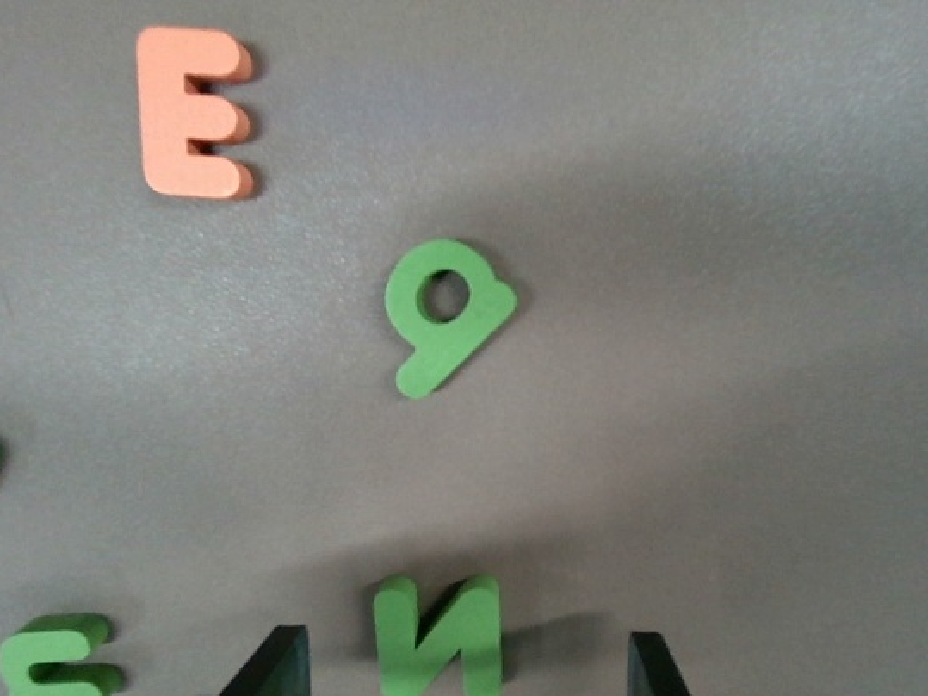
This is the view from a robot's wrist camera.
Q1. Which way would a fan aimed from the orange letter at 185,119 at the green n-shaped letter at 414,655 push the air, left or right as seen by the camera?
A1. Right

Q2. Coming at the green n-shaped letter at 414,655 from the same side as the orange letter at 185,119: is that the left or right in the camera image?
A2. Left

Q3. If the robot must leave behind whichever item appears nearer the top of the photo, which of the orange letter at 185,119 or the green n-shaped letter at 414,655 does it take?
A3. The green n-shaped letter

